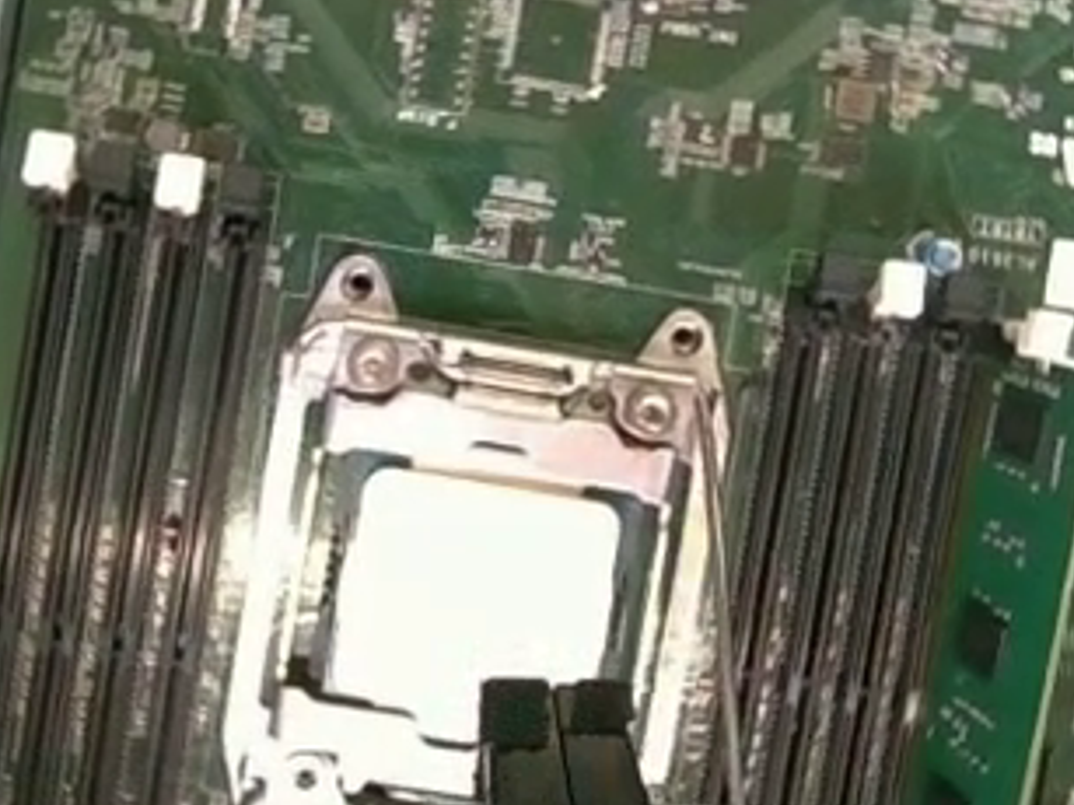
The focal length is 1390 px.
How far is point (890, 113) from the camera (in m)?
0.236
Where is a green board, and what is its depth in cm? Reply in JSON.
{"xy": [460, 85], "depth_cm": 23.3}
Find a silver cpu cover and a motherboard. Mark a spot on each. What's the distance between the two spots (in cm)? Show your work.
Silver cpu cover: pixel (481, 505), depth ≈ 22.6 cm
Motherboard: pixel (592, 222), depth ≈ 23.4 cm
Difference across the image ≈ 5.0 cm
Depth difference = 23.4 − 22.6 = 0.8 cm
Straight-line distance = √(difference across the image² + depth difference²) = √(5.0² + 0.8²) = 5.1 cm
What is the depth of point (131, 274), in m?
0.229
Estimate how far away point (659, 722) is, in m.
0.235
